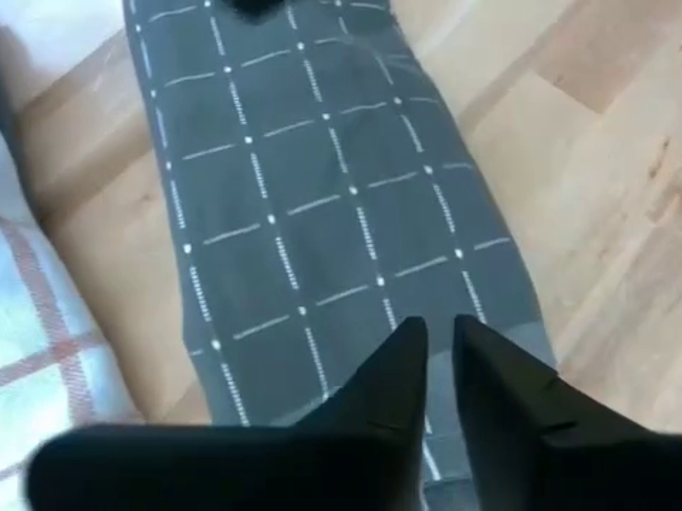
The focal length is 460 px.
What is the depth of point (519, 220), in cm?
21.8
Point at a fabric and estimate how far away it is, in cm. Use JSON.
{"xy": [24, 381], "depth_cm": 15.5}
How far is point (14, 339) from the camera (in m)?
0.156
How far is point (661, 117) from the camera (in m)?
0.238
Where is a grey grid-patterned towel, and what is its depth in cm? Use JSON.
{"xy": [340, 229], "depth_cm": 17.9}
